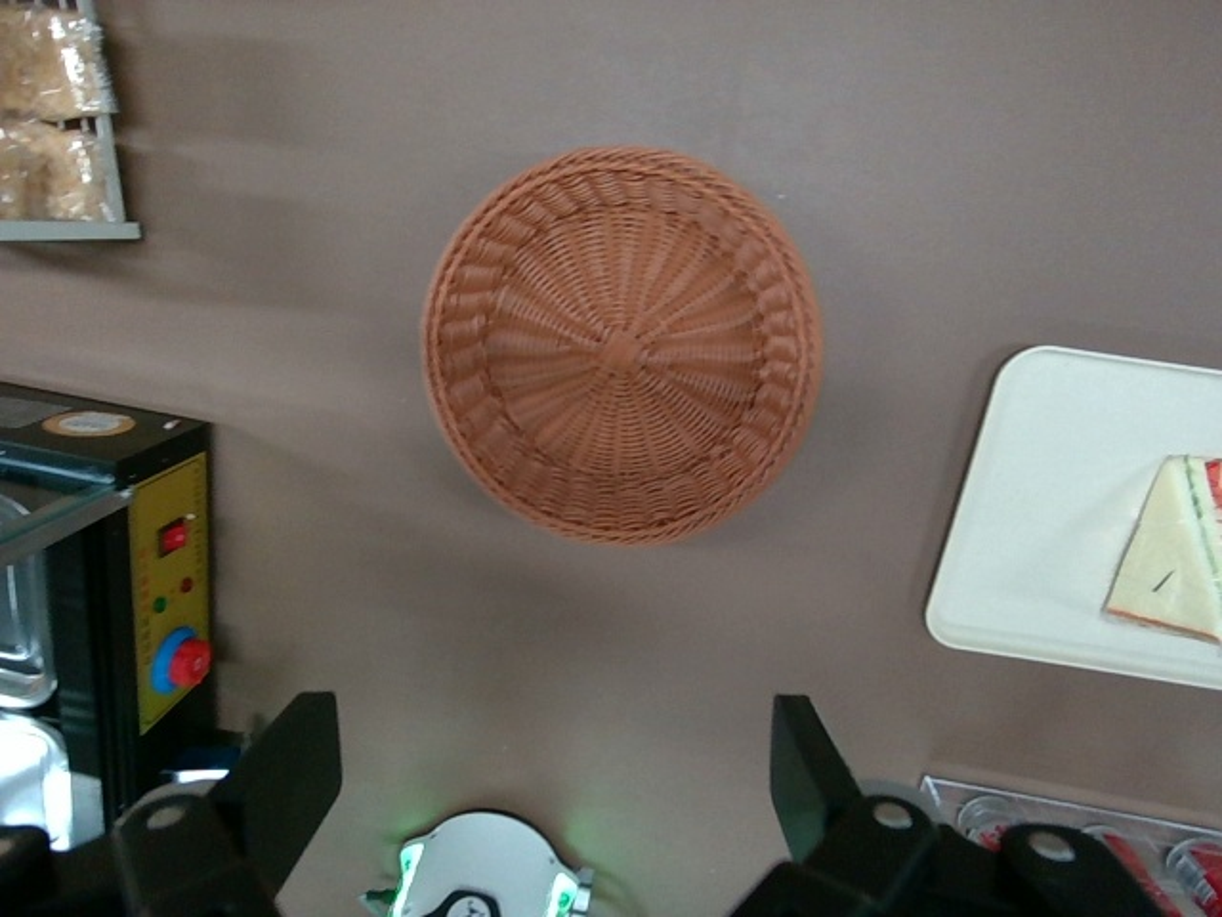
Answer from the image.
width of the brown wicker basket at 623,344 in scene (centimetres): 29
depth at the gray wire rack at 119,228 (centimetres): 57
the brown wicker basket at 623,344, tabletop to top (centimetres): 6
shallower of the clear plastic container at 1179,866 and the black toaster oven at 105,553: black toaster oven
